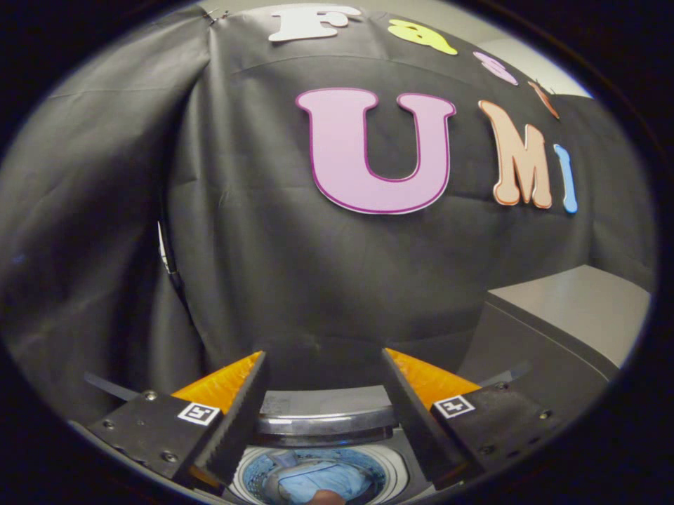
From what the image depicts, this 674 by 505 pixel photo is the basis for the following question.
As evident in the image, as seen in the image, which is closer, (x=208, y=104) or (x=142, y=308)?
(x=142, y=308)

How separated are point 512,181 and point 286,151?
0.493 metres

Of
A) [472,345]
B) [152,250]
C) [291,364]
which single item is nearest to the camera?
[472,345]

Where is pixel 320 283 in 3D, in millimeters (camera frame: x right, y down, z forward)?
(-32, 70, 443)

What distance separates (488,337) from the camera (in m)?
0.222

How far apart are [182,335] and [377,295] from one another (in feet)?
1.291

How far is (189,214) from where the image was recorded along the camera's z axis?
0.330 meters

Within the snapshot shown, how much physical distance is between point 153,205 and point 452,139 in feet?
1.912

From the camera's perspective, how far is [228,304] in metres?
0.382

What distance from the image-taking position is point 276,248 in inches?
16.55

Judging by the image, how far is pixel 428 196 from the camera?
0.404m

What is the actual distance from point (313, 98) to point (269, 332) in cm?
56.6

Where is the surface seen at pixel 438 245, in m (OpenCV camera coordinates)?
(0.208, -0.019, 0.439)

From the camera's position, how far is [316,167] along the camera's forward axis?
39.1 centimetres

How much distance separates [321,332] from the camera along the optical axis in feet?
1.546

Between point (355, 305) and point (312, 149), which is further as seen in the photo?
point (355, 305)

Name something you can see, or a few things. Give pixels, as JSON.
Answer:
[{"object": "thin dark cable", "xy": [169, 259]}]

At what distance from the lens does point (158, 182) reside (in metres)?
0.297
